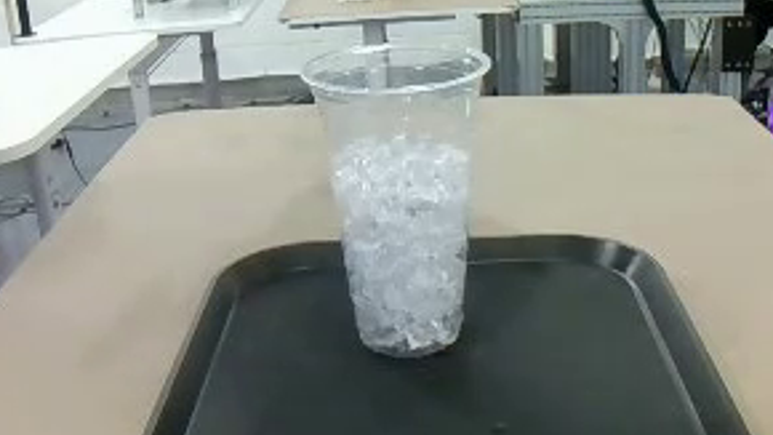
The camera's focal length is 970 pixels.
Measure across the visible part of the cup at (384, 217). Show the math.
Real size ~ 15.9 cm
Edge pixels: (376, 349), (396, 46)
Size in the image = sqrt((396 - 376)**2 + (349 - 46)**2) = 304 px
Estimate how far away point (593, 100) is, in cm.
89.8
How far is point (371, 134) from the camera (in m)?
0.43
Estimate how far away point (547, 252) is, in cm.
59.0
